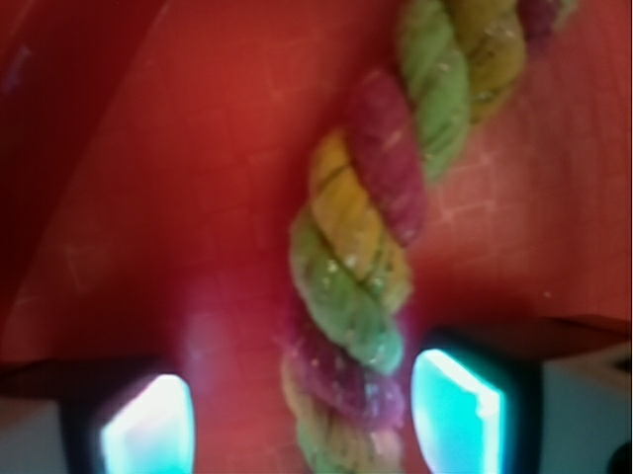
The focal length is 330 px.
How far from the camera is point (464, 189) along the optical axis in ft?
0.198

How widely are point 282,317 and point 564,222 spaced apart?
0.061 m

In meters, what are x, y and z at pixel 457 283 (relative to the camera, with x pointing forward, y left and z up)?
(0.065, -0.031, -0.008)

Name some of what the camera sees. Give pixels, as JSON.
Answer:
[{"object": "rope", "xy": [356, 257]}]

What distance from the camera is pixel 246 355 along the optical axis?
0.065m

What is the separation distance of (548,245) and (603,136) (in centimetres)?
2.5

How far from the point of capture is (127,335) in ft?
0.203

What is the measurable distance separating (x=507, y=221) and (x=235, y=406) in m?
0.067

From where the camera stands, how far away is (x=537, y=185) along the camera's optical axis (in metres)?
0.061

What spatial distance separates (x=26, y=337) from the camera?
6.1cm

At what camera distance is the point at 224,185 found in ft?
0.186

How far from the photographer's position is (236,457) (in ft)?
0.229

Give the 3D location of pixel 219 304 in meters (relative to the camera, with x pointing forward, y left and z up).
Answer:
(0.062, 0.016, -0.012)

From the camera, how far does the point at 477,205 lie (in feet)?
0.202

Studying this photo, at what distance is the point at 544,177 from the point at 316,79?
0.048 m
